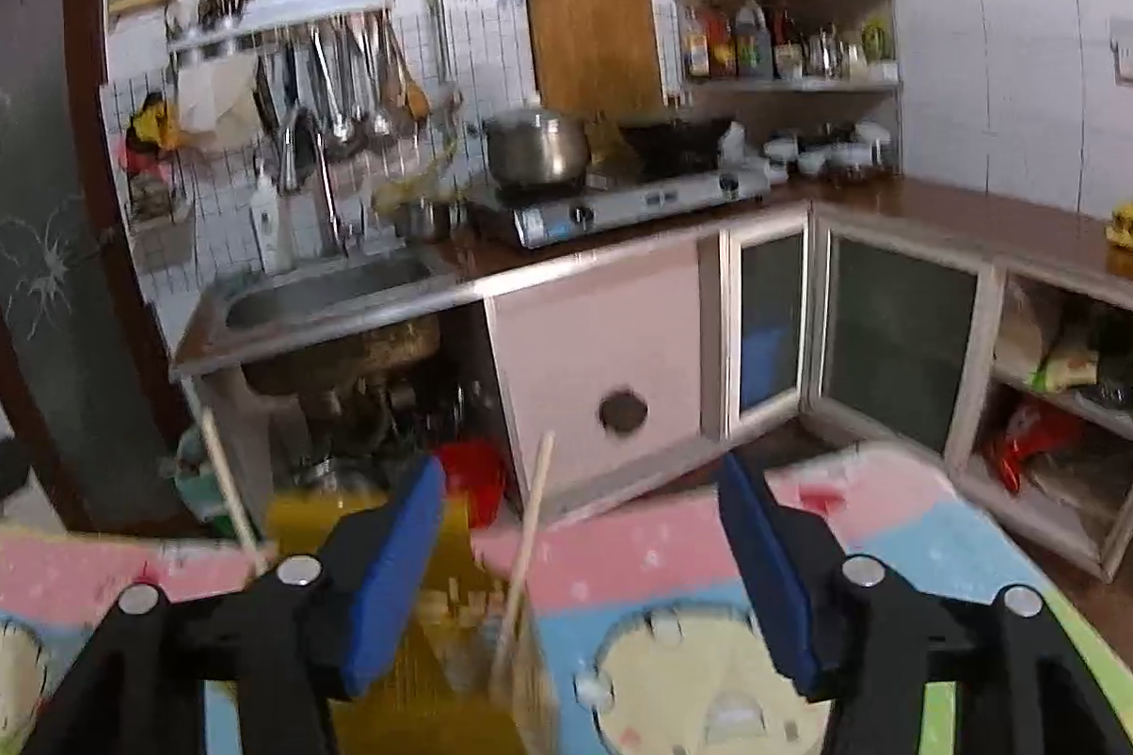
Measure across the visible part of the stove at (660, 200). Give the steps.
Actual size ≈ 76.4 cm
Opposite edges: (470, 219), (768, 190)
Apparent size = √((768 − 470)² + (219 − 190)²) = 299 px
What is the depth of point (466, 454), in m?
1.355
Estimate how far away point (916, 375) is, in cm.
128.3
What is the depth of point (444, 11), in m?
1.399
